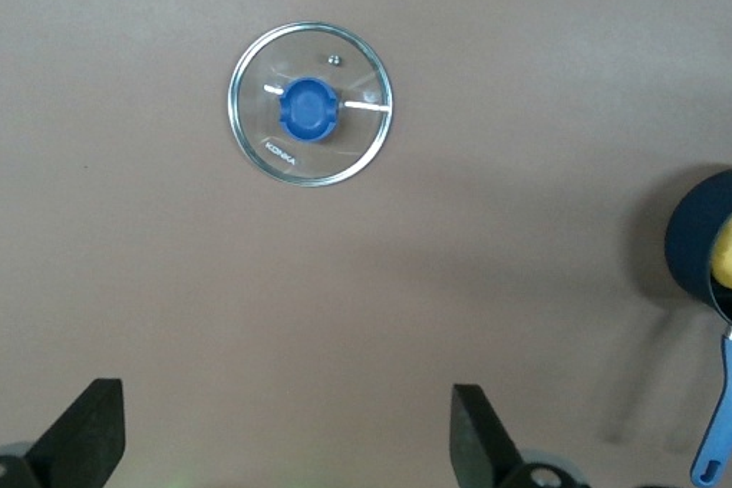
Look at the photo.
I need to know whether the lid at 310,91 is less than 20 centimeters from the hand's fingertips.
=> no
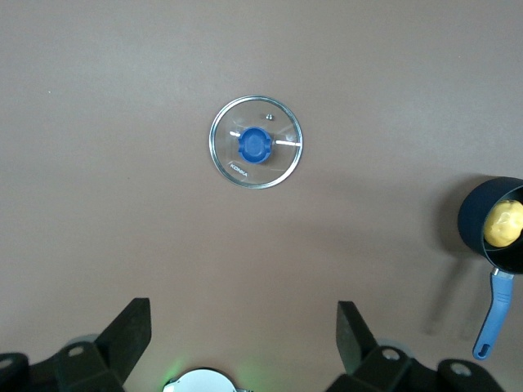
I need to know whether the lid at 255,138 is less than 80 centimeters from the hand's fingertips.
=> yes
